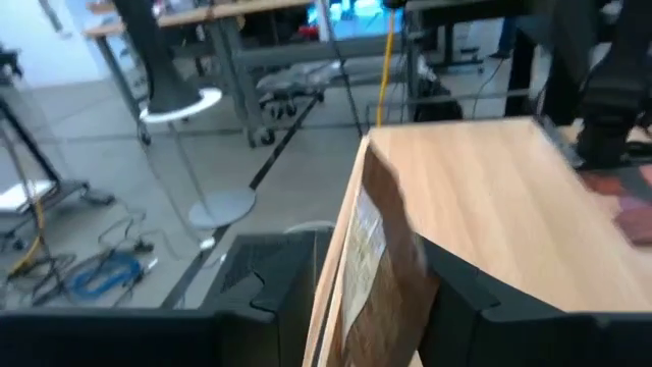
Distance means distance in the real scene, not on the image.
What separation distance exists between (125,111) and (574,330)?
455.5 centimetres

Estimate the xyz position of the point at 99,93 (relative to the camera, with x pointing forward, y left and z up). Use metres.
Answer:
(4.600, 3.230, 1.317)

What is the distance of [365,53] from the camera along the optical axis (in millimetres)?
2037

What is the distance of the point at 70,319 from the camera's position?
0.118 feet

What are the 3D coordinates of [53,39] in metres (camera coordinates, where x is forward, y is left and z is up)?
(4.186, 3.527, 1.890)

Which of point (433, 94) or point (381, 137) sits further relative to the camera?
point (433, 94)

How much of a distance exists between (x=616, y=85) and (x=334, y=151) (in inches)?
77.68

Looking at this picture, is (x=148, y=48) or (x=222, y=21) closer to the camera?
(x=148, y=48)

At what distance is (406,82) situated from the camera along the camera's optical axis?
6.694 ft

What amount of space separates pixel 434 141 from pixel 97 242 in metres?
2.088

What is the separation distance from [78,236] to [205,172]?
834 mm

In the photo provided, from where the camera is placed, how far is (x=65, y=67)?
14.304 ft

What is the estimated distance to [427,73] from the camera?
215.8 cm

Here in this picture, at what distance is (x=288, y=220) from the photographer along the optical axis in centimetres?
179.0

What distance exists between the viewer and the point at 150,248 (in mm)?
1729

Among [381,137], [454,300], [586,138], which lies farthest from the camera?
[586,138]

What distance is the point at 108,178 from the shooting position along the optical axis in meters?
2.515

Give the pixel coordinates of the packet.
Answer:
(372, 254)
